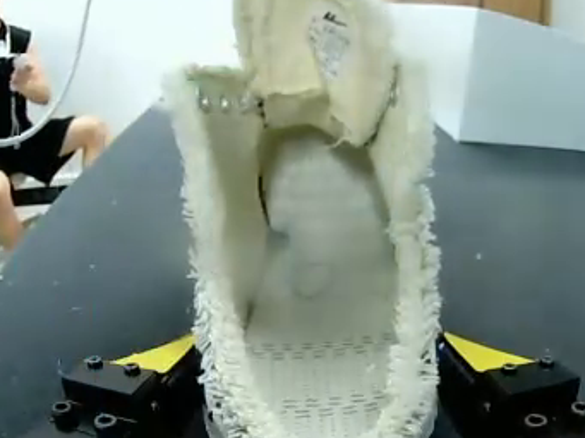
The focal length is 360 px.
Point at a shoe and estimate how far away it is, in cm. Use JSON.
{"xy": [314, 237], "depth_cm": 16.5}
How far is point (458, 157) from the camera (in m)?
0.323
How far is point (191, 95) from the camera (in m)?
0.123
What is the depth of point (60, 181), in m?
1.594
